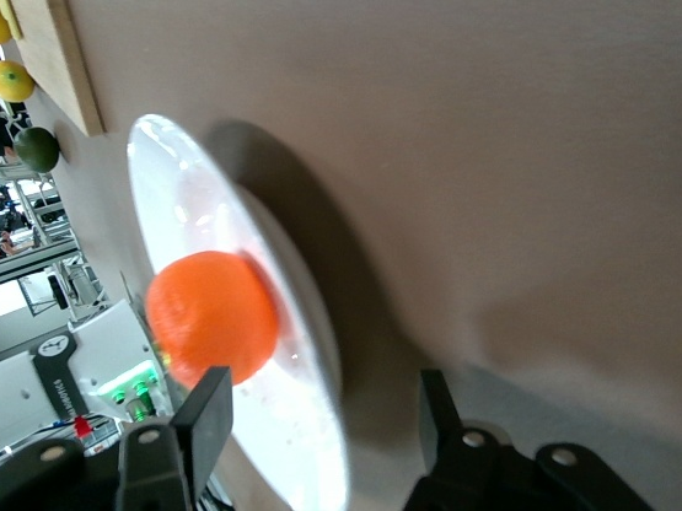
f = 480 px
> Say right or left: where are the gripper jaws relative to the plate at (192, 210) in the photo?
right
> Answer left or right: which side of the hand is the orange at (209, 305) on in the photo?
left
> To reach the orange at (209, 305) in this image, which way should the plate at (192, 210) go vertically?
down
